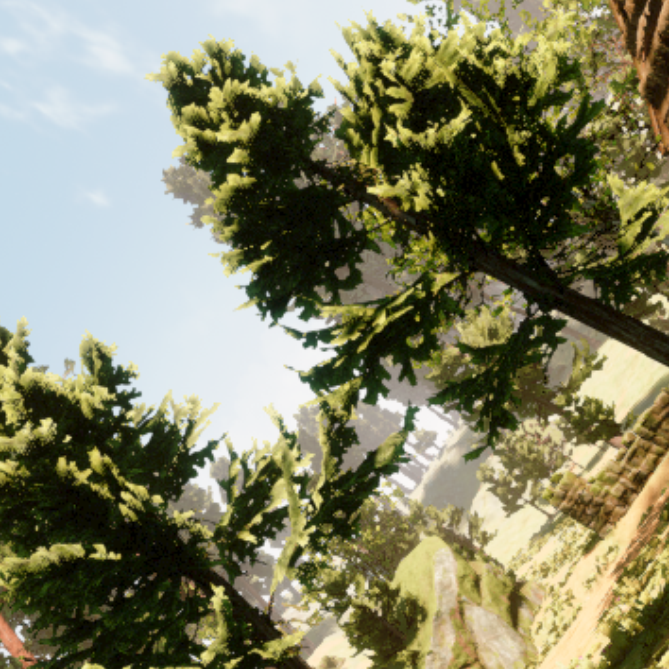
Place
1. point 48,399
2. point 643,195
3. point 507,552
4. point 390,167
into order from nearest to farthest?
point 390,167, point 643,195, point 48,399, point 507,552

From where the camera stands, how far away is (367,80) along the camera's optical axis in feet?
21.8

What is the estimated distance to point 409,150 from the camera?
517cm

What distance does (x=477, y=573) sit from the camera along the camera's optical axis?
74.1ft

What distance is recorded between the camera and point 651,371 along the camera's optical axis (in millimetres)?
48650

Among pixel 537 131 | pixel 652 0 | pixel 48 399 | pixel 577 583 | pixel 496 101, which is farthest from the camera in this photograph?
pixel 577 583

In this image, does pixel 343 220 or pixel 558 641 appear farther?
pixel 558 641

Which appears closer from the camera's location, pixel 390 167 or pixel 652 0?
pixel 390 167

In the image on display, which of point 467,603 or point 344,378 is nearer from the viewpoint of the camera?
point 344,378

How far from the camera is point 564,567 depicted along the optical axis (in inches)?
951

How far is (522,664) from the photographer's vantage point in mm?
18797

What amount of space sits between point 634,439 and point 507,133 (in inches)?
662

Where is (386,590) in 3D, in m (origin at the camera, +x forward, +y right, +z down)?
(22.13, 1.78, 9.43)

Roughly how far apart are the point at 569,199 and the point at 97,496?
20.9 ft

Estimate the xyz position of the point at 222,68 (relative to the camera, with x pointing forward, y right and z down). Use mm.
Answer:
(8364, -1602, -3646)

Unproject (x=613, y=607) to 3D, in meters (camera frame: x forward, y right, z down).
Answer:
(13.27, 5.82, 5.83)

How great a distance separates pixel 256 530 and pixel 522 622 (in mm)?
14234

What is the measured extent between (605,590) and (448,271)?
12298 millimetres

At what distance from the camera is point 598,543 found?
19.9 m

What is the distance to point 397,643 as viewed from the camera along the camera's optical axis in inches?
862

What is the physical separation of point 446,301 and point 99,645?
6.82 m

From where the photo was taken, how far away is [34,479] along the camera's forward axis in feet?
25.6

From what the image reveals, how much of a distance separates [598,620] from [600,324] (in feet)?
33.6
